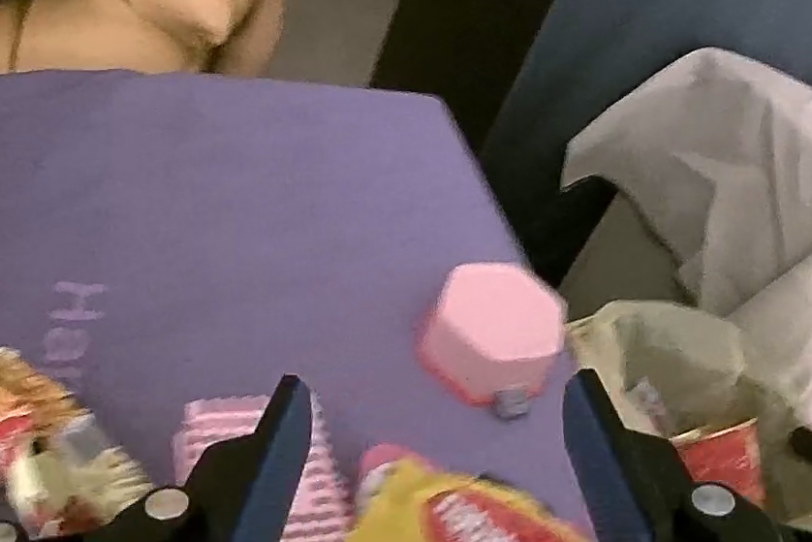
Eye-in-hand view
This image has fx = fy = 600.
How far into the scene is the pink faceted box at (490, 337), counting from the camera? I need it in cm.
25.8

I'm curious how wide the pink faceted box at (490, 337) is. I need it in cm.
5.9

